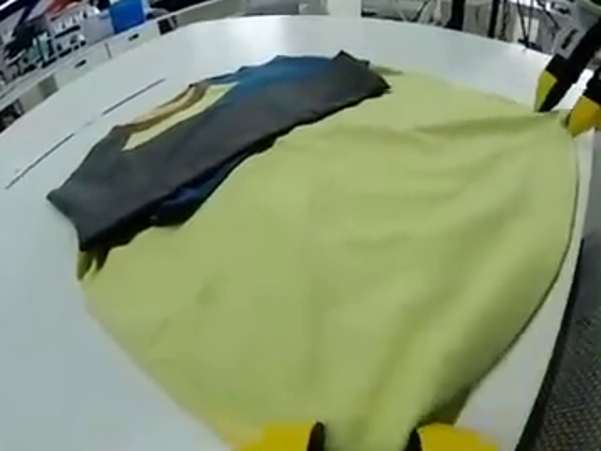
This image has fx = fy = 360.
distance the yellow garment at (344, 250) and point (91, 408)
In centimeters, please. Roughly is fine. Just the number. 16
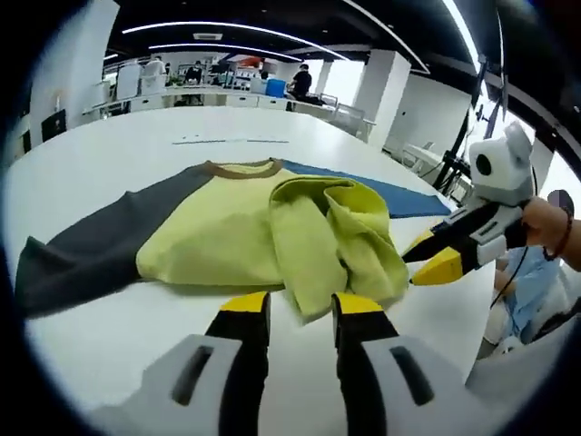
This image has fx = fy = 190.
distance the blue template at (399, 195) and point (427, 282)
In centimeters, please. Roughly is fine. Just the number. 29
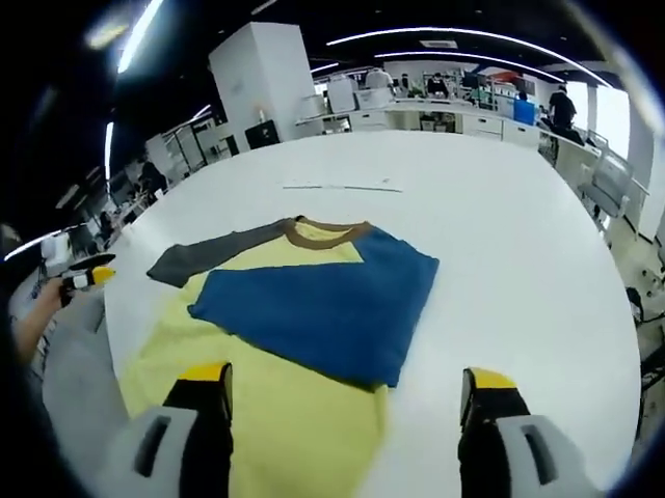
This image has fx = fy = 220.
distance the dark grey sleeve at (203, 259) and the blue sleeve at (322, 303)
In centimeters, please. Roughly is fine. Just the number. 28
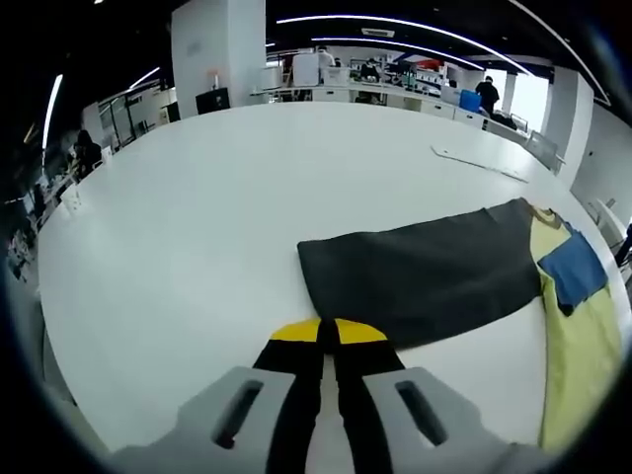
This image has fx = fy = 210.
distance the strip at (480, 162) and the table at (177, 247)
In centimeters, please. Roughly is fine. Just the number. 60
